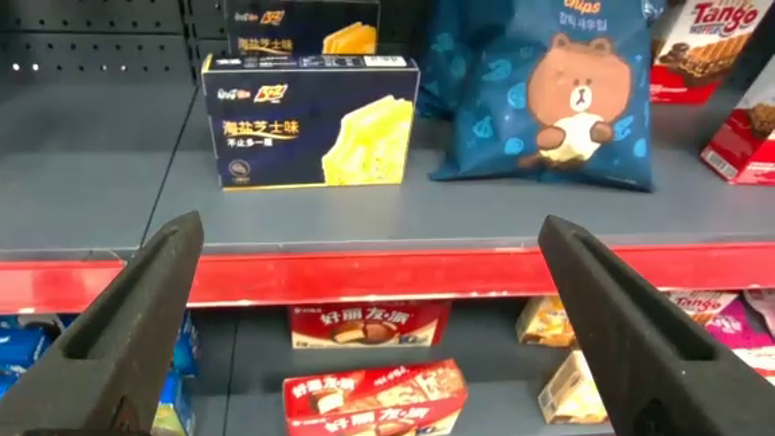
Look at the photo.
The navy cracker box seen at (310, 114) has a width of 10.9 cm.
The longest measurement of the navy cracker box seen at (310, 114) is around 16.4 cm.
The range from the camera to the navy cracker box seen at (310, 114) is 34.6 cm.
